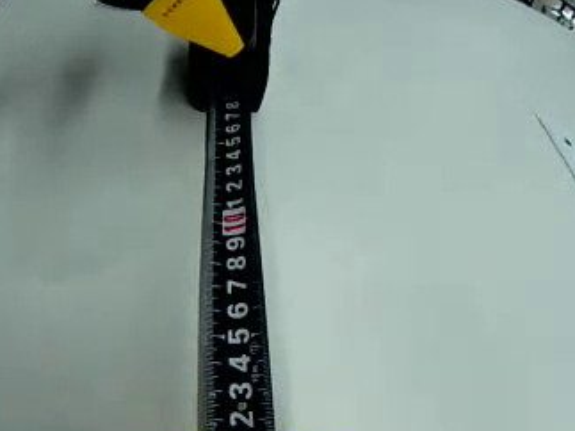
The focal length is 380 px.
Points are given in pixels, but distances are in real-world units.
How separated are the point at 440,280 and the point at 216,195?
0.113m

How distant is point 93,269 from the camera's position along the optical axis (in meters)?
0.146

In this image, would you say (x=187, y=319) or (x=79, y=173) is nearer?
(x=187, y=319)

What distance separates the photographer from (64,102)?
0.206 m

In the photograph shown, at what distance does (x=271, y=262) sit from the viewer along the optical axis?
0.530 ft

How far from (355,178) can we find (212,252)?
3.51 inches

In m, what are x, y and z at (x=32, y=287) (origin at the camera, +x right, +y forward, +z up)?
(-0.112, 0.136, -0.029)

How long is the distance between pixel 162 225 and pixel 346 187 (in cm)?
9.3

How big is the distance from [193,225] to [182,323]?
0.046m

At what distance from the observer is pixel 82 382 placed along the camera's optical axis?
11.9cm

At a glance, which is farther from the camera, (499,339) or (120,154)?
(120,154)

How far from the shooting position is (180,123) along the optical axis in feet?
0.668

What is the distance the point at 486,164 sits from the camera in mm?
228

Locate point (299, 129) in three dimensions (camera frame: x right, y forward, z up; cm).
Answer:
(0.8, 21.3, 5.0)

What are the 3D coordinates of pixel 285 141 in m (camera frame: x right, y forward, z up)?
(-0.001, 0.206, 0.041)

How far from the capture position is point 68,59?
237 millimetres

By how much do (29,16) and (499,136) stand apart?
0.450m

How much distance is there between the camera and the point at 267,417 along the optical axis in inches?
4.19

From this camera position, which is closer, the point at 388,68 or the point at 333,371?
the point at 333,371

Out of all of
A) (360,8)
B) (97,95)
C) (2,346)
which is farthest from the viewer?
(360,8)

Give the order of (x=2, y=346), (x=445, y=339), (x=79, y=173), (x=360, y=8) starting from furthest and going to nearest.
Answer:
(x=360, y=8) → (x=79, y=173) → (x=445, y=339) → (x=2, y=346)

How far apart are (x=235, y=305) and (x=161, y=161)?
0.094 metres

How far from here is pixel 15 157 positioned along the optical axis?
17.7 centimetres
